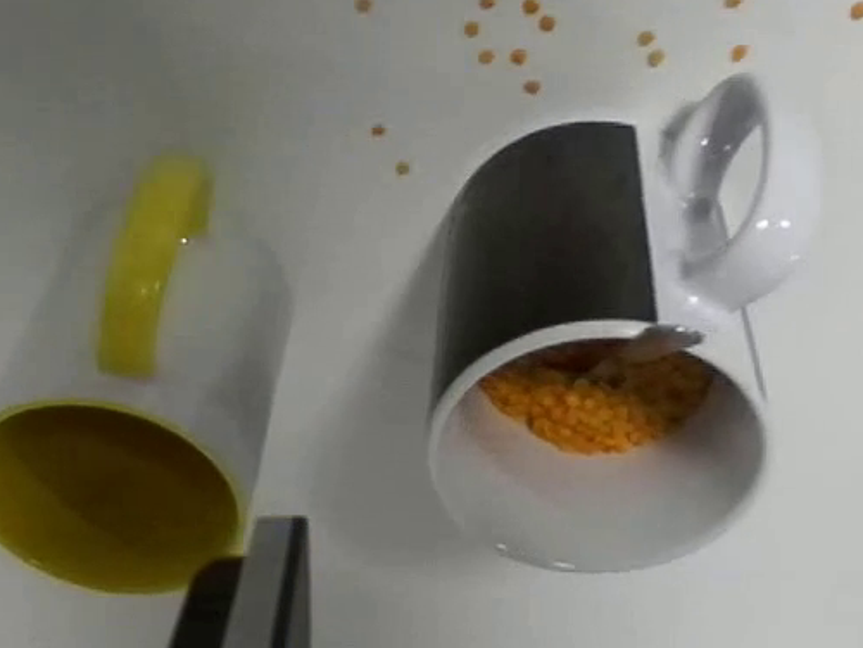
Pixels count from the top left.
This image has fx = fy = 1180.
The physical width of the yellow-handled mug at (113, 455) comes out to 7.2 cm.
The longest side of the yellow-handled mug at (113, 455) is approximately 11.9 cm.
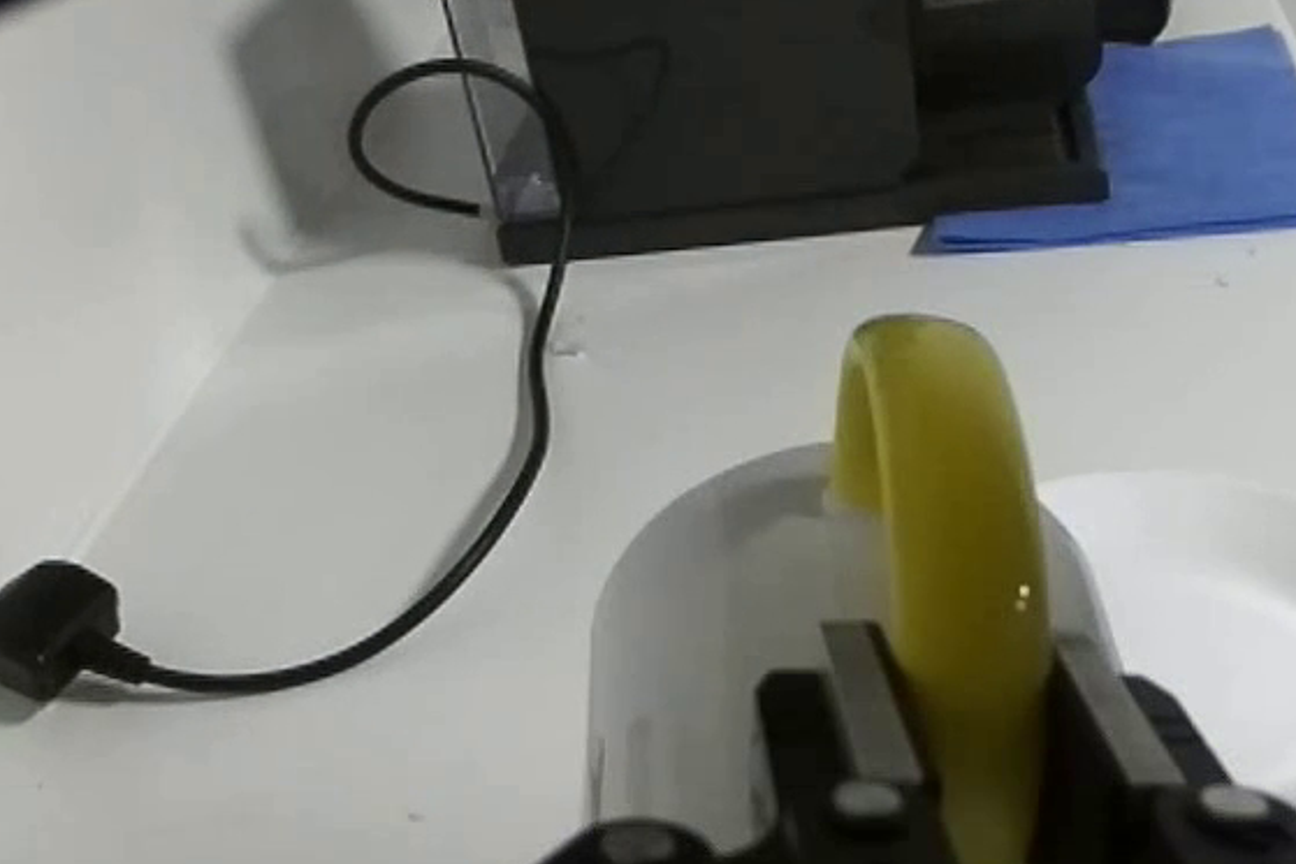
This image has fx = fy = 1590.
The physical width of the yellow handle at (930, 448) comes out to 1.5 cm.
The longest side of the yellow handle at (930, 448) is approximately 5.6 cm.
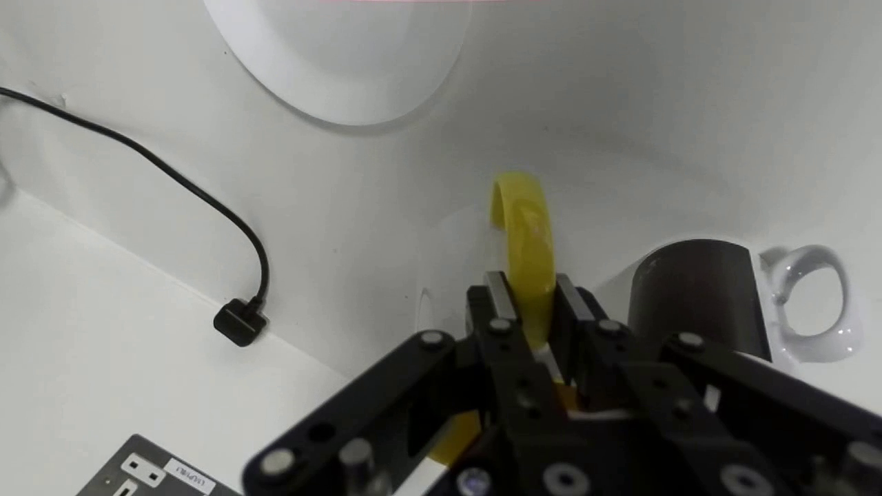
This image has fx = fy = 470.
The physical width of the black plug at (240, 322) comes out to 4.9 cm.
